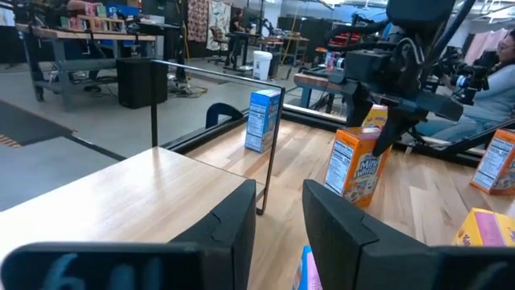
After a top-bottom mirror of this image, would the part of the yellow cereal box seen at x=487, y=229 sit in the right or left half?
Answer: Right.
Is the left half of the image free of the part of the yellow cereal box seen at x=487, y=229?
Answer: Yes.
If this photo were printed on thin paper, held up to a light and viewed from the back, on which side would the orange cereal box seen at x=355, y=168 be: left or right?
Answer: Left.
